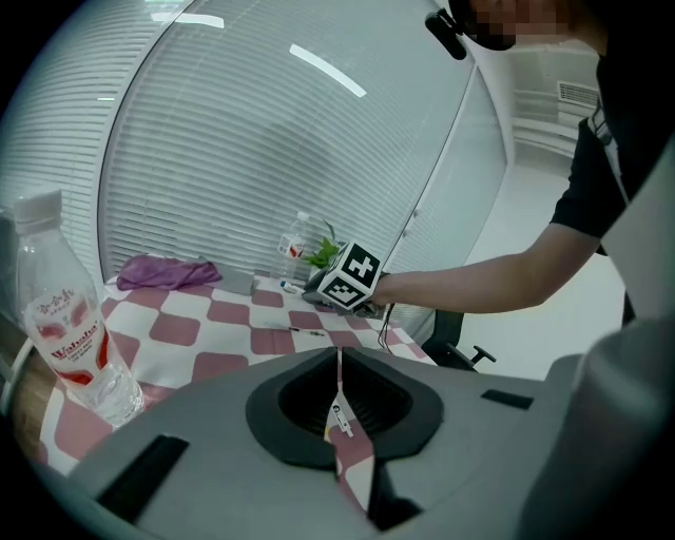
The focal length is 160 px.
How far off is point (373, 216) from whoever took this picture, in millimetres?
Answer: About 619 mm.
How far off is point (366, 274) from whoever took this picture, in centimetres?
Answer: About 22.7 cm.
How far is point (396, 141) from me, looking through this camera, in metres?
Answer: About 0.494 m.
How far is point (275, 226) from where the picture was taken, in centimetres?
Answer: About 47.1 cm.
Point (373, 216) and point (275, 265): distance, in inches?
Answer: About 16.5 in.
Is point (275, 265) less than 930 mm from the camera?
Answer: Yep.
